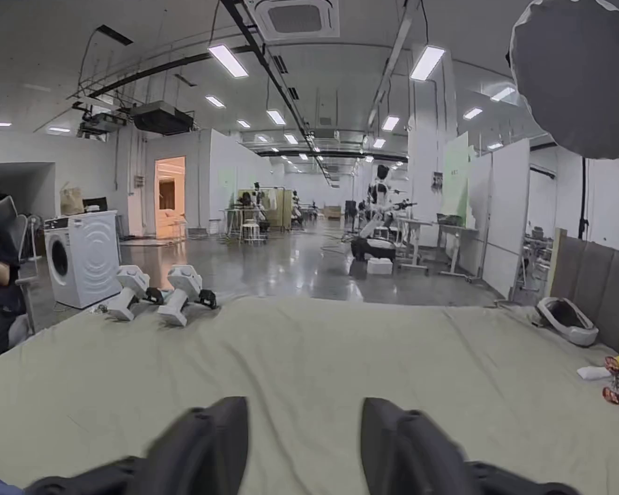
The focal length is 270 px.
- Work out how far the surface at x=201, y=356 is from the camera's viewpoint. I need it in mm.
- 563 millimetres
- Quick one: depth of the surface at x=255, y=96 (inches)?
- 268.9 inches
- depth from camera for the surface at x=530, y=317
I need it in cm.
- 79.9 centimetres
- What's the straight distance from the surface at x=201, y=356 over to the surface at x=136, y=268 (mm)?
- 471 millimetres
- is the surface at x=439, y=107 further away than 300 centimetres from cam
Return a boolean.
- true
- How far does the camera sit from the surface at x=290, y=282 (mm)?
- 3163 millimetres
